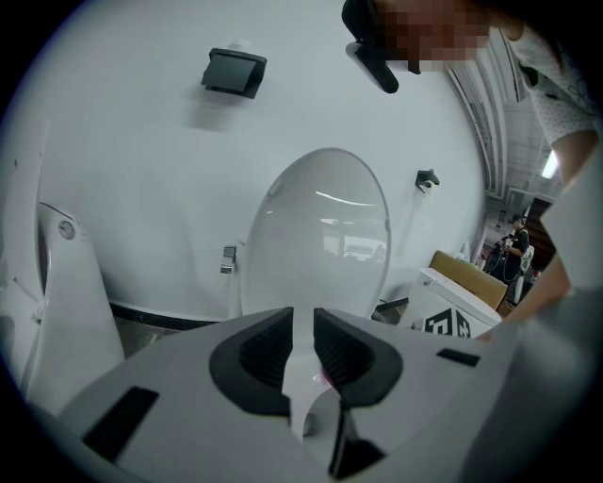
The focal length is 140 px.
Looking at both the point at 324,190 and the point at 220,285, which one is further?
the point at 220,285

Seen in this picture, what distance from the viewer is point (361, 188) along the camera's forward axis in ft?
0.954

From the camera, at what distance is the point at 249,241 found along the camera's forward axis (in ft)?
0.696

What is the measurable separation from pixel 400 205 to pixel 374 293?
65.4 centimetres

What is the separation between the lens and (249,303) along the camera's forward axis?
228mm

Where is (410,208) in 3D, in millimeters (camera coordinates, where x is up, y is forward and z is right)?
(213, 781, 693)

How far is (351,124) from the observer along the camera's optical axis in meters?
0.474

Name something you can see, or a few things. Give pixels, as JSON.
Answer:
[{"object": "cardboard box", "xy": [466, 274]}]

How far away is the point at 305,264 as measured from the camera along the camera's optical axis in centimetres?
26.1

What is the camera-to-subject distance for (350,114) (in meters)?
0.456

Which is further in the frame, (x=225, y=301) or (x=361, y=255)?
(x=225, y=301)

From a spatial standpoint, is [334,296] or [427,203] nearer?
[334,296]

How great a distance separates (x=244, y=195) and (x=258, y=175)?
8.1 centimetres

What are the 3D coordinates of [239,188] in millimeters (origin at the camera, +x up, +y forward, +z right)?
(174, 431, -209)

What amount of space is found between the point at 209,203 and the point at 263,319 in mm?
466

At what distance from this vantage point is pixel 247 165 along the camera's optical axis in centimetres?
41.4

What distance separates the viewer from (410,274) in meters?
1.104

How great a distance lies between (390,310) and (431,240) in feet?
2.486
